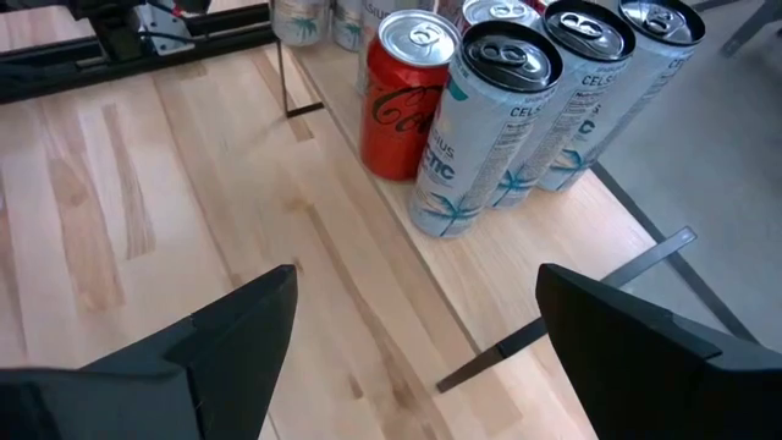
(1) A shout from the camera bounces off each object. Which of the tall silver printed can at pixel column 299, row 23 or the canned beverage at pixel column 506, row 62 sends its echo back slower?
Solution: The tall silver printed can.
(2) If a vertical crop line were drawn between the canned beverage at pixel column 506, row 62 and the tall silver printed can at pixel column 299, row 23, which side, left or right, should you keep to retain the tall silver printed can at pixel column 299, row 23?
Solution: Left.
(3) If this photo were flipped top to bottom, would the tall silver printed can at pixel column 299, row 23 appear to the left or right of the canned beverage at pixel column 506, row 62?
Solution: Left.
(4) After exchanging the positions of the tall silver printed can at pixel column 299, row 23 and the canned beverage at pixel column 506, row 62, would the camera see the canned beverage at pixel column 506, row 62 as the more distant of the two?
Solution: Yes.
